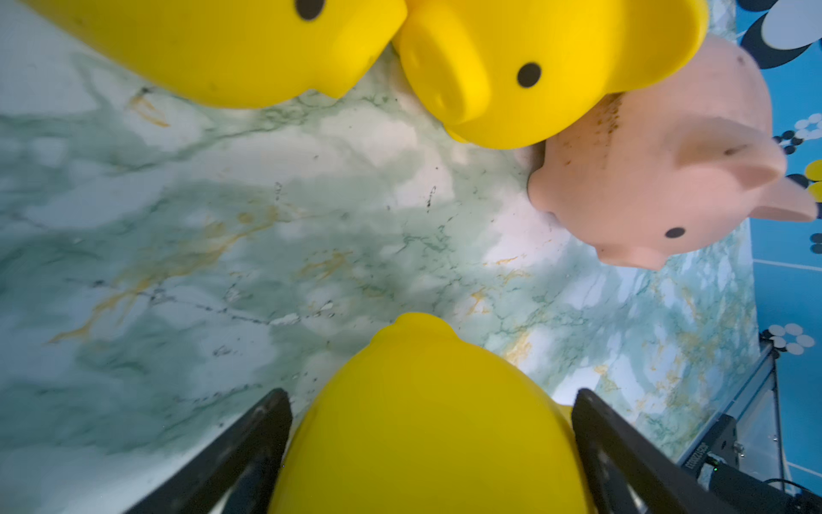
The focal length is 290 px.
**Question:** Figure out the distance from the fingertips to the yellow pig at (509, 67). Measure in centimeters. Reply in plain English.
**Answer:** The distance from the fingertips to the yellow pig at (509, 67) is 10.8 cm.

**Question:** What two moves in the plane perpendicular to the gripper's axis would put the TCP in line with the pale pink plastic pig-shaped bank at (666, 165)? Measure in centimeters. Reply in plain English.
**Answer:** To center the pale pink plastic pig-shaped bank at (666, 165) on the tool axis, the gripper moves 10.6 cm right and 5.9 cm up.

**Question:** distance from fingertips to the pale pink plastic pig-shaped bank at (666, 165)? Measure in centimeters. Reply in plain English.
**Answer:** The straight-line distance between the gripper tips and the pale pink plastic pig-shaped bank at (666, 165) is 13.7 cm.

